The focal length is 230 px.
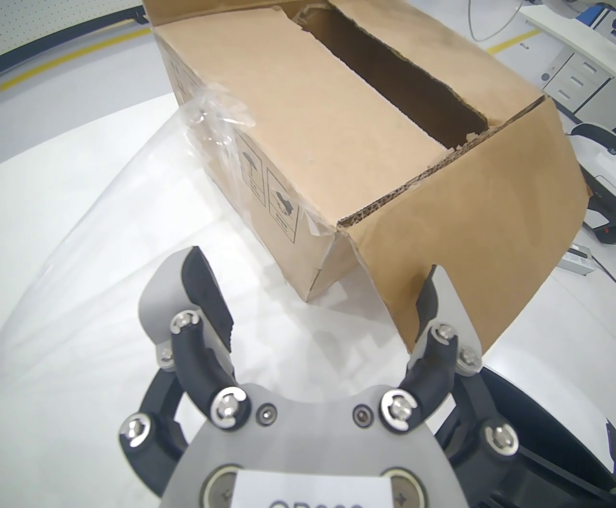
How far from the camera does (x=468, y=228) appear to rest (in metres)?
0.141

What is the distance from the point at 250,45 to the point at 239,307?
0.760ft

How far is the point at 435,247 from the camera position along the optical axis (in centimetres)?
12.9

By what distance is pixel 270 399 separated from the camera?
0.203 feet

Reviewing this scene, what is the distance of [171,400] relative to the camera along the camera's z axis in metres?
0.075

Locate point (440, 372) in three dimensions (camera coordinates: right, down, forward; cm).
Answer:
(3.8, 3.6, 6.8)

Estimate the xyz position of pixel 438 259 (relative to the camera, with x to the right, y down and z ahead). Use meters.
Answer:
(0.069, 0.003, 0.127)

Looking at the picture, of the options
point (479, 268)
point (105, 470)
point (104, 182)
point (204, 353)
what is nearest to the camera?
point (204, 353)

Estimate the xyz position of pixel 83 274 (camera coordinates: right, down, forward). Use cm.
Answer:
(-25.1, 2.2, 23.7)

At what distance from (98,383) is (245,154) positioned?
0.249 meters

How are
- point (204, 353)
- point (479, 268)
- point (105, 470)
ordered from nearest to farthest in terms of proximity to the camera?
point (204, 353) < point (479, 268) < point (105, 470)

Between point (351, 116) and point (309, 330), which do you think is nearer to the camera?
point (351, 116)

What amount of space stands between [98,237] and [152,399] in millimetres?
278

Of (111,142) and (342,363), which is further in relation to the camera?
(111,142)

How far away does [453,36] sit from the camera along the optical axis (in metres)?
0.212

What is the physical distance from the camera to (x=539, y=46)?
268.6 centimetres

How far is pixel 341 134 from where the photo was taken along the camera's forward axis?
14.1 centimetres

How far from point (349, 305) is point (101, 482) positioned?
0.274 metres

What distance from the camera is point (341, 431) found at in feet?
0.187

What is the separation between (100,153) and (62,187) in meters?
0.066

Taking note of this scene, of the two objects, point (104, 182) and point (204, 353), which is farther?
point (104, 182)

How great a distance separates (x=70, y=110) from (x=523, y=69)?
3.880 metres

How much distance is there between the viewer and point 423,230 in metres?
0.128
